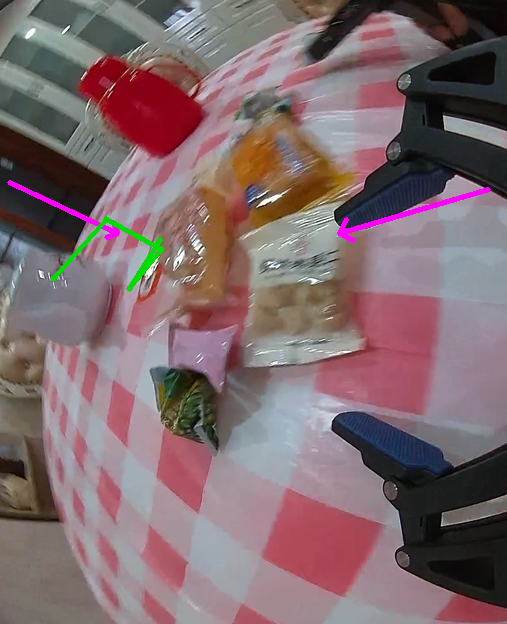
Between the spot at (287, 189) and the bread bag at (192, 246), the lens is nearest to the spot at (287, 189).
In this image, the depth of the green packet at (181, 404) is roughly 14.8 cm.
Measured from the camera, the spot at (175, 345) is 16.7 cm away.
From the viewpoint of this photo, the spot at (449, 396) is 9.0 cm away.
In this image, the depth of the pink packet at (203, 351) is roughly 15.3 cm.
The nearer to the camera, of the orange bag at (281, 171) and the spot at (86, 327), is the orange bag at (281, 171).
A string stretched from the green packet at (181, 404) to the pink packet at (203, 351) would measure 3.4 cm.
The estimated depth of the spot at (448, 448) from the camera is 8.2 cm.
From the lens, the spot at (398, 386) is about 10.6 cm away.
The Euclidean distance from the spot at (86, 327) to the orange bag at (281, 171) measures 28.7 cm.
